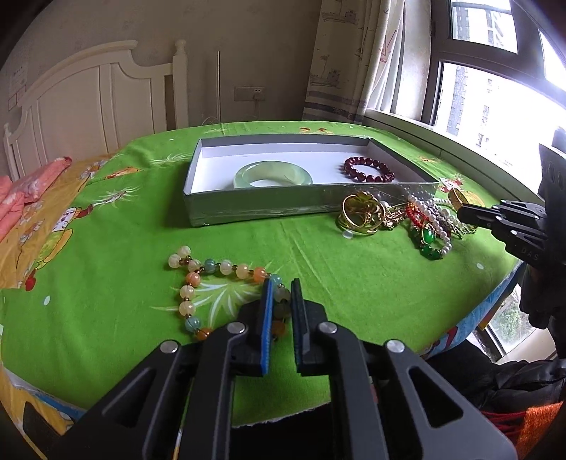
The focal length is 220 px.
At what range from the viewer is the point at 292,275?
0.474 feet

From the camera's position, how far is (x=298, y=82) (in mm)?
1057

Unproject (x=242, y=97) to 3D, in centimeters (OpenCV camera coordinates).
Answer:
(-22.3, -75.7, 103.1)

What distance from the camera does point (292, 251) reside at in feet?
0.531

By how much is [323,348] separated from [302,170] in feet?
0.611

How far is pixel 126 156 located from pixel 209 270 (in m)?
0.367

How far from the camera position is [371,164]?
0.307m

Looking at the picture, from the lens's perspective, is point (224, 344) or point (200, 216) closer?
point (224, 344)

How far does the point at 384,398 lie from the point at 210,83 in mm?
1289

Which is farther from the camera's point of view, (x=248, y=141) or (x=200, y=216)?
(x=248, y=141)

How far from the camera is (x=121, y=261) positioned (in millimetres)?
139

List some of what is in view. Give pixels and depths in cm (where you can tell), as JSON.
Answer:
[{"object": "pale jade bangle", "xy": [272, 174]}, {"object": "dark red bead bracelet", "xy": [368, 169]}, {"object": "multicoloured bead strand", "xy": [208, 267]}, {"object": "open grey box", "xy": [247, 212], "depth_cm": 17.9}, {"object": "curtained window", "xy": [496, 71]}, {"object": "round desk", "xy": [354, 283], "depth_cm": 14.1}]

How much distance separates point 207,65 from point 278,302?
4.084 ft

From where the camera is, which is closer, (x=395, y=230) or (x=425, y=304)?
(x=425, y=304)

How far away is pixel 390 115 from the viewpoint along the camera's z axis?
2.051ft

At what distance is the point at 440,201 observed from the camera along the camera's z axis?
0.784 ft

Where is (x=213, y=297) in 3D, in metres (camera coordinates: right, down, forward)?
(-0.042, 0.040, 0.126)

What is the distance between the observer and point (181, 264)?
0.141 metres
